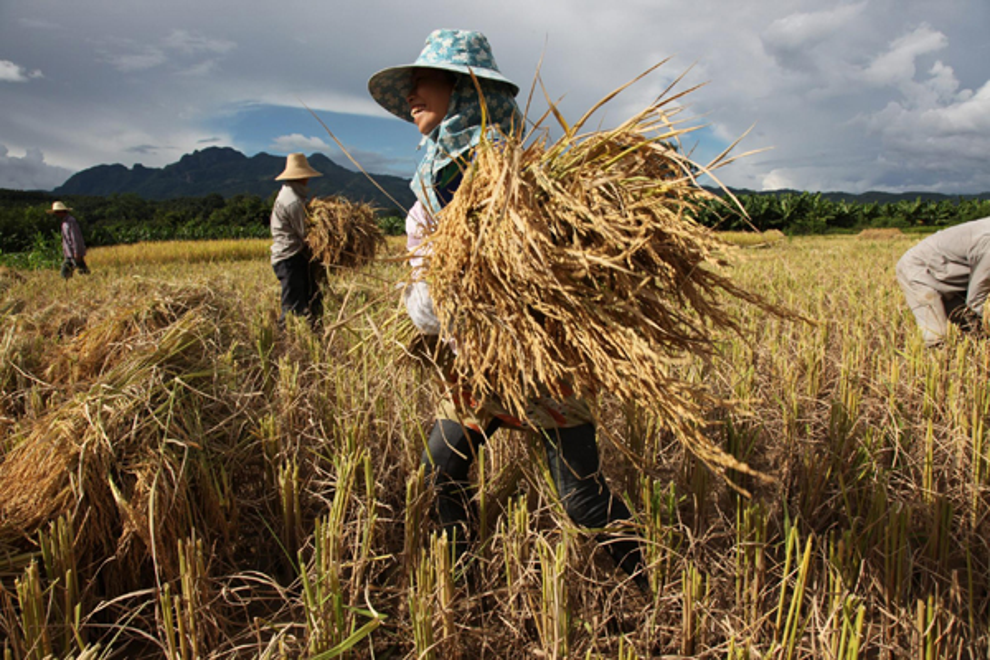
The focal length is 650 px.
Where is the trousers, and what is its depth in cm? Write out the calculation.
Pixel: (563, 472)
Edges: (423, 457), (629, 512)
Apparent span = sqrt((629 - 423)**2 + (512 - 457)**2) = 213 px
Physical span ~ 55.2 cm
Distance = focal length * physical span / apparent span = 650 * 55.2 / 213 = 168.5 cm
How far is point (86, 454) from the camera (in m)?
1.761
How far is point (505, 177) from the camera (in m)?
1.284
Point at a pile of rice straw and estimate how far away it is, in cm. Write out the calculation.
Pixel: (584, 273)
Edges: (476, 150), (746, 471)
Apparent span = sqrt((746 - 476)**2 + (471 - 150)**2) = 419 px
Physical span ~ 85.3 cm
Distance = focal length * physical span / apparent span = 650 * 85.3 / 419 = 132.3 cm
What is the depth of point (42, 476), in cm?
175.6
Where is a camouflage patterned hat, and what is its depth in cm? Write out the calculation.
Pixel: (438, 58)
Edges: (370, 91), (490, 48)
Apparent span = sqrt((490 - 370)**2 + (91 - 48)**2) = 127 px
Physical span ~ 32.7 cm
Distance = focal length * physical span / apparent span = 650 * 32.7 / 127 = 167.4 cm
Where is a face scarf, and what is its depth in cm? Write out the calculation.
Pixel: (462, 131)
Edges: (413, 192), (502, 84)
Apparent span = sqrt((502 - 413)**2 + (192 - 84)**2) = 140 px
Physical span ~ 34.0 cm
Distance = focal length * physical span / apparent span = 650 * 34.0 / 140 = 157.9 cm
